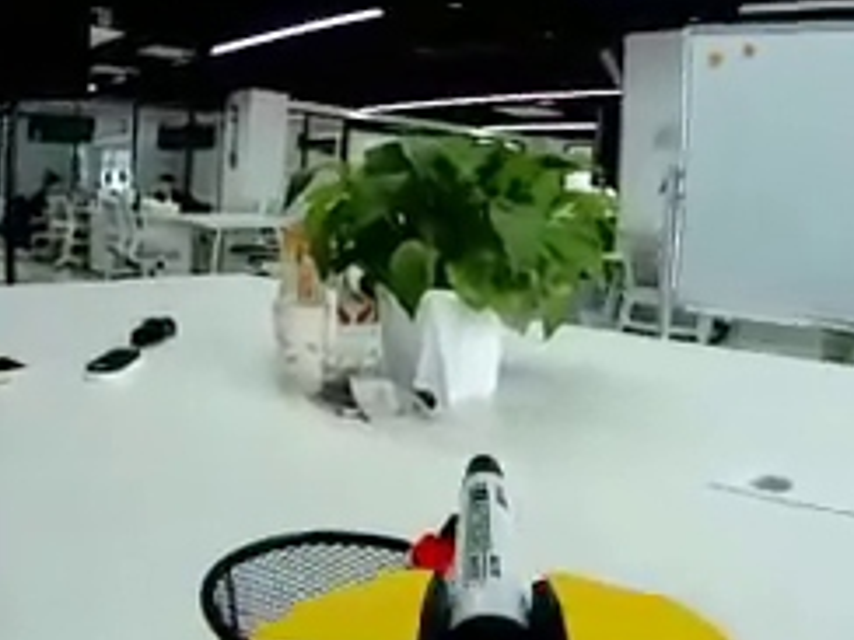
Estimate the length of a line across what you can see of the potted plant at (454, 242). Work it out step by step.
True span ≈ 26.3 cm
Endpoints: (367, 155), (536, 324)
Span in pixels = √((536 − 367)² + (324 − 155)²) = 239 px
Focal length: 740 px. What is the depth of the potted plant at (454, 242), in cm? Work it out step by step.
Distance = focal length × true span / span in pixels = 740 × 26.3 / 239 = 81.4 cm
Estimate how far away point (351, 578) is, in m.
0.261
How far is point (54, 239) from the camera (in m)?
5.336
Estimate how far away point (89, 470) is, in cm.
53.3
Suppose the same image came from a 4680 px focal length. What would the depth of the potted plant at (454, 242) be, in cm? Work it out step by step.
Distance = focal length × true span / span in pixels = 4680 × 26.3 / 239 = 515.0 cm
